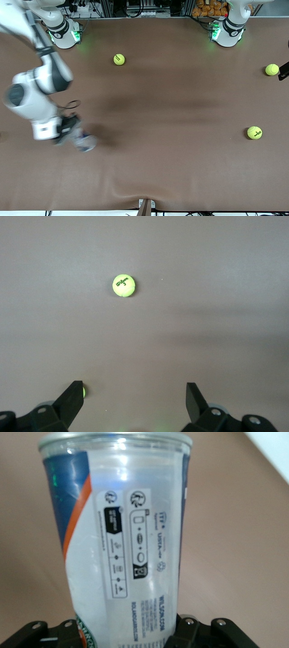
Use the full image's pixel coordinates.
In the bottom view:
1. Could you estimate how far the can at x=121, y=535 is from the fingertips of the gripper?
10.6 cm.
